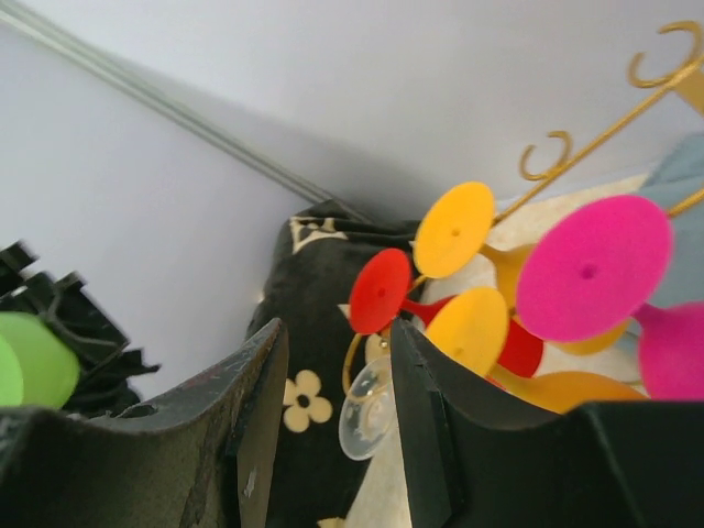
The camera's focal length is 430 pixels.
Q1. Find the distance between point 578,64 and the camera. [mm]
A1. 502

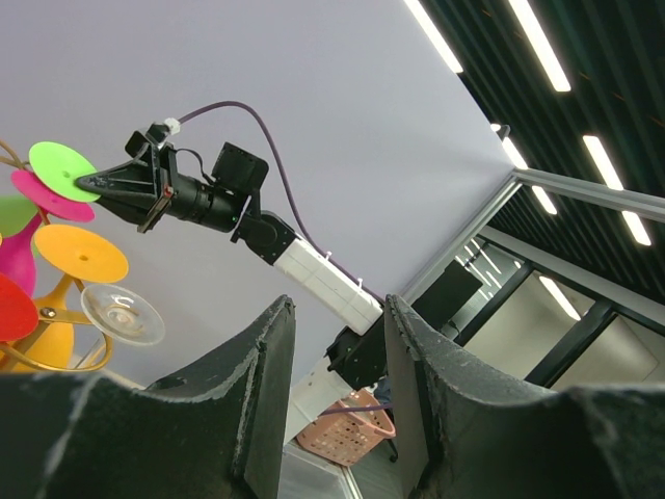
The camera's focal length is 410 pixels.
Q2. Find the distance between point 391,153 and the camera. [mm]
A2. 888

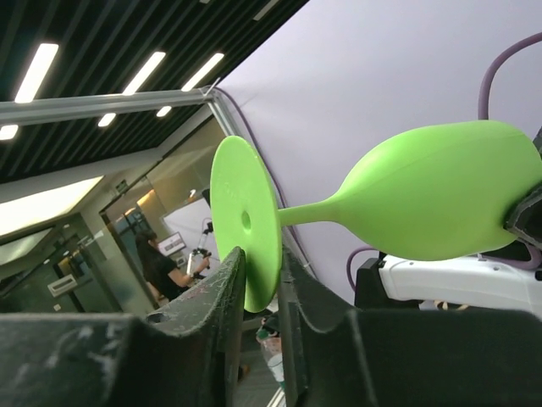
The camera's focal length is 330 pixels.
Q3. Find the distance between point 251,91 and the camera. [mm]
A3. 898

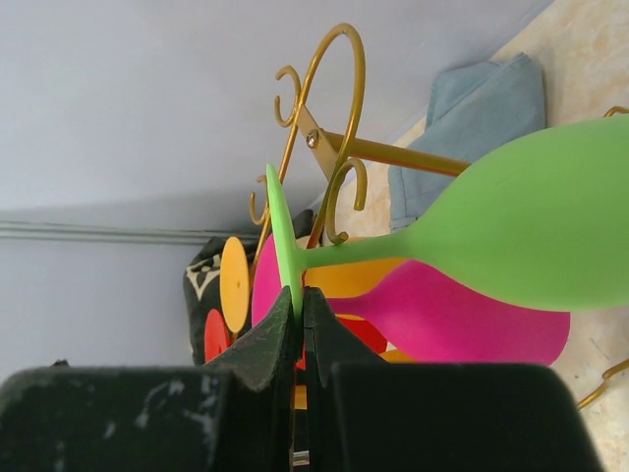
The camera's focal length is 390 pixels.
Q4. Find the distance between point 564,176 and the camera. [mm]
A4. 119

